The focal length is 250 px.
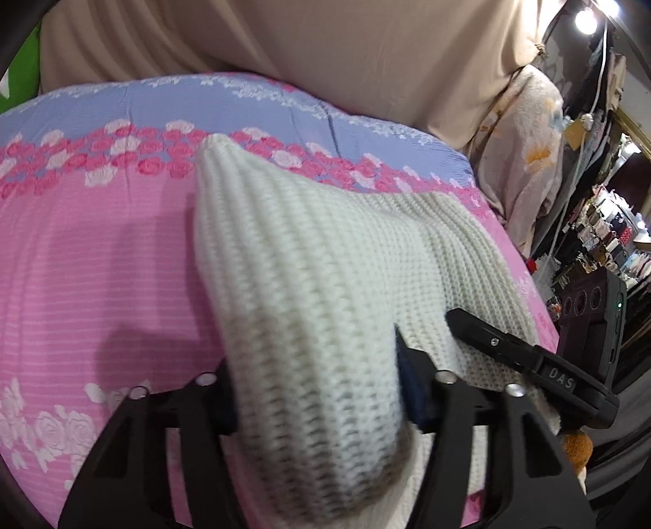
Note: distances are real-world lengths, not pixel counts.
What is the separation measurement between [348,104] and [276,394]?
24.30 inches

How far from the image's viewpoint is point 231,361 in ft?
0.279

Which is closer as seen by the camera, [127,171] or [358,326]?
[358,326]

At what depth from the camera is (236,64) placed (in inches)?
14.84

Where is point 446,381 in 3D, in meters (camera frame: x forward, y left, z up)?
(0.072, -0.042, -0.040)

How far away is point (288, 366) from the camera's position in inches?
3.03

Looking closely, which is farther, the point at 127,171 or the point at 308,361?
the point at 127,171

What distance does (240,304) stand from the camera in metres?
0.088

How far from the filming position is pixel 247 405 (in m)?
0.075

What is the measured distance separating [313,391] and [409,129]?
62.4cm

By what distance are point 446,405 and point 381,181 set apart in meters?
0.331

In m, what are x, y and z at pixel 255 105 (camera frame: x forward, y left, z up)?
(0.328, 0.108, 0.253)

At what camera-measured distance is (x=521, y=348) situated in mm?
112

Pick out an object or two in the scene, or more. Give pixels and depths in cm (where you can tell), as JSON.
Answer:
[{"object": "white knit sweater", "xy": [326, 261], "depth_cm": 9.3}, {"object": "pink floral bedspread", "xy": [102, 261]}]

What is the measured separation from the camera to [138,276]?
0.431 ft

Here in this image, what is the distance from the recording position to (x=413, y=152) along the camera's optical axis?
19.54 inches

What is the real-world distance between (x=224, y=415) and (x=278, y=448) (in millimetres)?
22

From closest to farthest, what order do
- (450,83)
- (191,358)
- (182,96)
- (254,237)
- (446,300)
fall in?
1. (254,237)
2. (191,358)
3. (446,300)
4. (182,96)
5. (450,83)
